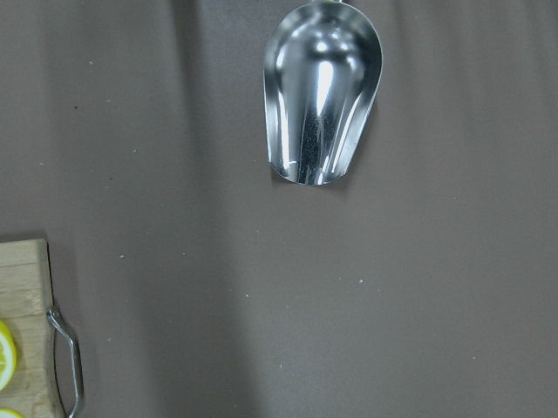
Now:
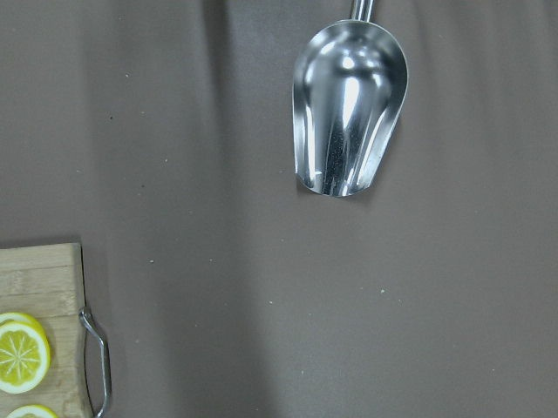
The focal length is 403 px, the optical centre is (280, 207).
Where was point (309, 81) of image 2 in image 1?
[280, 66]
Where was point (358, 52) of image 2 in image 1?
[332, 35]
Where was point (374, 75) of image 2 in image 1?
[348, 58]
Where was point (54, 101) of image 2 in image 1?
[14, 90]
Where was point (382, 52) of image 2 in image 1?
[356, 34]
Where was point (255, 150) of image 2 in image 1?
[228, 138]
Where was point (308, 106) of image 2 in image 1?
[280, 92]
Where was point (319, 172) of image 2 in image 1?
[294, 161]
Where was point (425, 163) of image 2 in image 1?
[403, 149]
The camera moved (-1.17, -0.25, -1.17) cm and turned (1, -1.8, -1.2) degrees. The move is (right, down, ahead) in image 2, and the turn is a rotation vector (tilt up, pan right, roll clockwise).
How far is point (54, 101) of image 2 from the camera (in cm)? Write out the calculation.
In image 1: (14, 90)
Lens distortion: small
With the camera's turn undone = (14, 90) rotated by (-1, 1.8, 1.2) degrees = (35, 95)
Shift in x = 35 − 54 = -19 px
Pixels from centre = 35 − 280 = -245 px
Depth = (focal length × move right − pixels from centre × move ahead) / shift = (403 × (-1.17) − (-245) × (-1.17)) / (-19) = (-471.51 − 286.65) / (-19) = -758.16 / (-19) = 39.9 cm
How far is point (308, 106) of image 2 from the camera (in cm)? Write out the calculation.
In image 1: (280, 92)
Lens distortion: small
With the camera's turn undone = (280, 92) rotated by (-1, 1.8, 1.2) degrees = (295, 100)
Shift in x = 295 − 308 = -13 px
Pixels from centre = 295 − 280 = 15 px
Depth = (focal length × move right − pixels from centre × move ahead) / shift = (403 × (-1.17) − 15 × (-1.17)) / (-13) = (-471.51 − (-17.55)) / (-13) = -453.96 / (-13) = 34.9 cm
